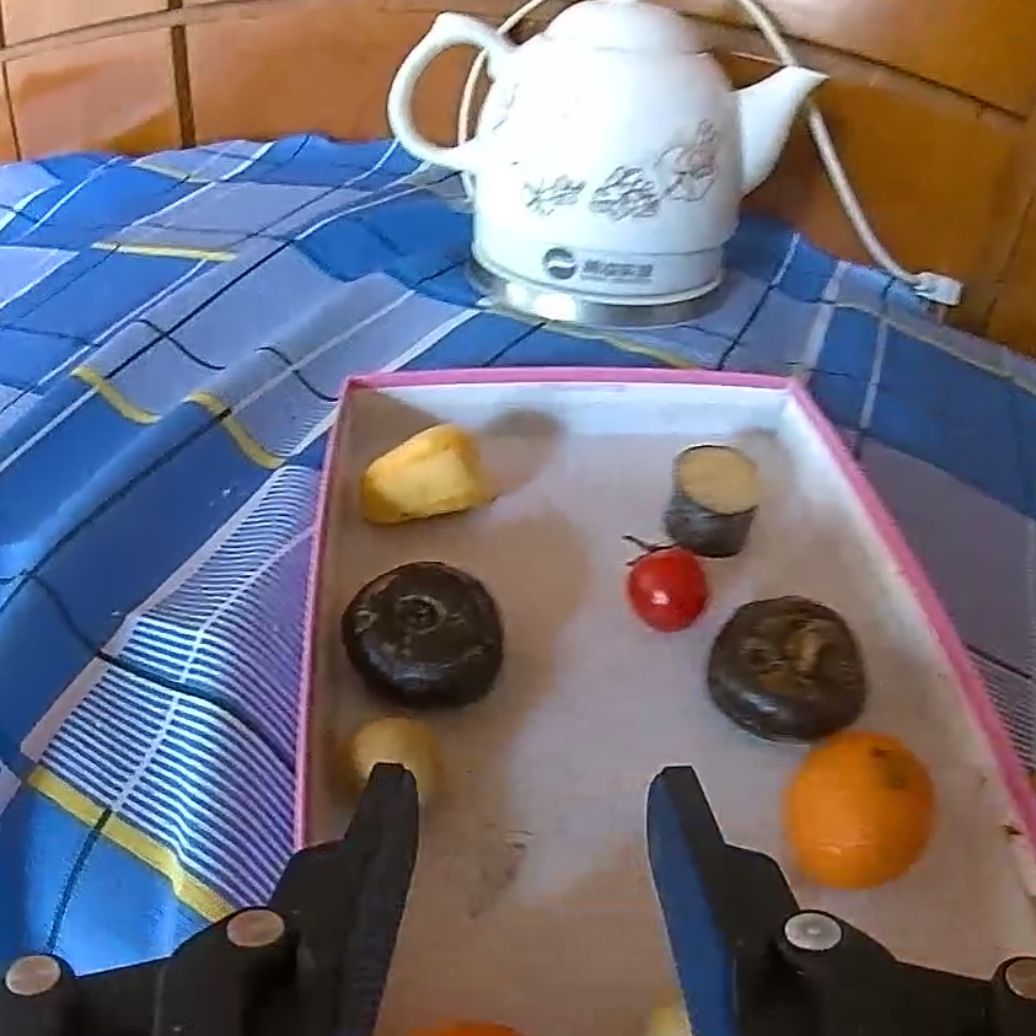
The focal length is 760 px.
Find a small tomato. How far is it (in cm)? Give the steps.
Location: (667, 589)
Edges: (667, 547), (667, 633)
Apparent span = 633 - 547 = 86 px
True span ≈ 2.6 cm
Distance = focal length × true span / apparent span = 760 × 2.6 / 86 = 23.0 cm
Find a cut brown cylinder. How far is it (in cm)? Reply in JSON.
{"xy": [710, 499], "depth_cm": 25.1}
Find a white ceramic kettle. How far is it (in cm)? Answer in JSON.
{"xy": [606, 161], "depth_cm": 32.0}
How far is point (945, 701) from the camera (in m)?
0.21
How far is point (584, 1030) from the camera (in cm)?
15.4
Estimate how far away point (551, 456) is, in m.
0.29
